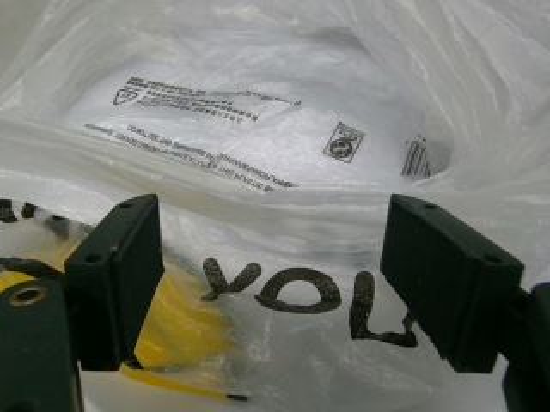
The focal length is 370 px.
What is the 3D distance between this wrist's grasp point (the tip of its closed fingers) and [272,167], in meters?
0.077

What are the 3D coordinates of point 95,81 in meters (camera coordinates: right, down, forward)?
(-0.121, -0.084, 0.241)

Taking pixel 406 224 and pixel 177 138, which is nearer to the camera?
pixel 406 224

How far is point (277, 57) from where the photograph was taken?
248 millimetres

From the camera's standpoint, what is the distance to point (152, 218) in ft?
0.299

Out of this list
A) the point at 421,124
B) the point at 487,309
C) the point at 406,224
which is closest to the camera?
the point at 487,309

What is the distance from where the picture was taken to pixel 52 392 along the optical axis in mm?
45

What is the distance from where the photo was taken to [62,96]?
0.224m

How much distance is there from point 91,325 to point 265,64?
0.213m

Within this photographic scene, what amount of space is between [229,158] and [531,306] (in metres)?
0.144

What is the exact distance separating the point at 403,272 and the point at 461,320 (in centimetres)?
2.0

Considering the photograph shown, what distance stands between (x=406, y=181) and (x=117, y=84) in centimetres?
18.8

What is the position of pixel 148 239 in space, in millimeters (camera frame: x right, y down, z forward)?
(-31, 8, 88)

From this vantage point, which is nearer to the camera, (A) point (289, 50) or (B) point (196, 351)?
(B) point (196, 351)

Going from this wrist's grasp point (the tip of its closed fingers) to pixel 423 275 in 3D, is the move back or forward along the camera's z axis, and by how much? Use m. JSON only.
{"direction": "back", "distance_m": 0.026}

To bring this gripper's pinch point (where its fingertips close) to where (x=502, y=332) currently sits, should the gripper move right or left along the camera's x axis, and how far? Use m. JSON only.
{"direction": "right", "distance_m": 0.044}

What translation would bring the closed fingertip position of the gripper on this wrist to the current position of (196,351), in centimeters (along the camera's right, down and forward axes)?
(-1.7, 2.9, -2.2)

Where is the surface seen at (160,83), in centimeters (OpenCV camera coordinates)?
(-7.5, -8.0, 23.8)

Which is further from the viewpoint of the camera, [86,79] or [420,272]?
[86,79]

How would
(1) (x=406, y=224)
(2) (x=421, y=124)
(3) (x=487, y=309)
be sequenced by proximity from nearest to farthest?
(3) (x=487, y=309) → (1) (x=406, y=224) → (2) (x=421, y=124)

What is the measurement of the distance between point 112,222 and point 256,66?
0.623 ft

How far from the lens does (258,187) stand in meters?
0.178

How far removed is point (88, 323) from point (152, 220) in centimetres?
3.1

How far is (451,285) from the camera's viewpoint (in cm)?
7.8

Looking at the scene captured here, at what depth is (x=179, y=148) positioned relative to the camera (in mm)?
196

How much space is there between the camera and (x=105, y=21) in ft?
0.810

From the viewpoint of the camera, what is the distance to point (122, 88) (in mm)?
237
